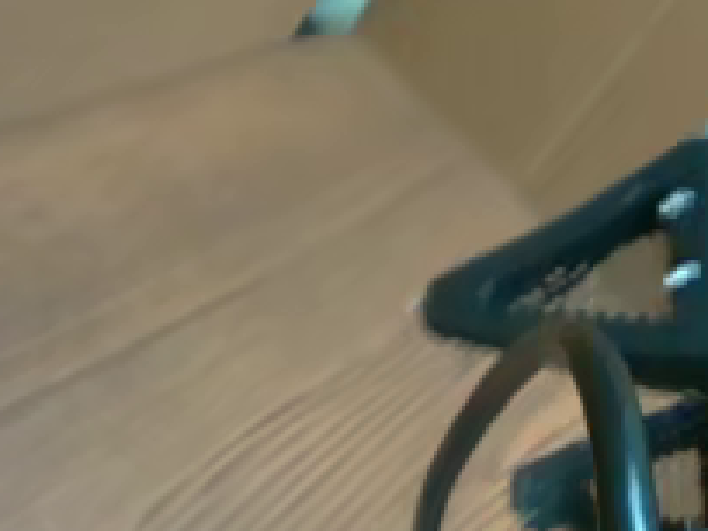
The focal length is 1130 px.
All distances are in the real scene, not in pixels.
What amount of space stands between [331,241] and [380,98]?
0.635 ft

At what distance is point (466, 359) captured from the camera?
2.780 ft

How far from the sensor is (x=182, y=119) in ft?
2.907

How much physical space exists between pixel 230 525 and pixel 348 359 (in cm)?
15.8

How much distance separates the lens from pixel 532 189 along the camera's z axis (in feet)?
3.266

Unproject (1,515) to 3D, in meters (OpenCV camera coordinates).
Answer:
(-0.171, 0.126, 0.639)

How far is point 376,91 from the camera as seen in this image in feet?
3.337

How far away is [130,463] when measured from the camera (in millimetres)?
686

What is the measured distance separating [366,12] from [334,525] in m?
0.505

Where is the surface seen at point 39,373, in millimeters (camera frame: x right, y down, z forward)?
(-168, 59, 701)

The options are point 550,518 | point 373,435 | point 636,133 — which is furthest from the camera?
point 636,133

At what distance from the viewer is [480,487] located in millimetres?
775

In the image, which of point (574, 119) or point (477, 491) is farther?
point (574, 119)

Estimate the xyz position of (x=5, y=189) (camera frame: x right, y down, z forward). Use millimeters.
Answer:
(-208, -49, 778)

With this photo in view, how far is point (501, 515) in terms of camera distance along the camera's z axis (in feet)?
2.515

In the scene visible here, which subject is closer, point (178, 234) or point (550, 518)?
point (550, 518)

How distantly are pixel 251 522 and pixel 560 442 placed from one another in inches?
9.97

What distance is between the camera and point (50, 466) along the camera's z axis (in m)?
0.666

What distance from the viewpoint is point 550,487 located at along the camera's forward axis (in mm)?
339

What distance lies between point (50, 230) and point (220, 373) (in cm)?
13.7

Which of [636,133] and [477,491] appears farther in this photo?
[636,133]

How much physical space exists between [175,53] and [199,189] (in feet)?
0.374

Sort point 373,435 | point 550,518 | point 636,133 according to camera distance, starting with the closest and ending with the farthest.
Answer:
point 550,518, point 373,435, point 636,133
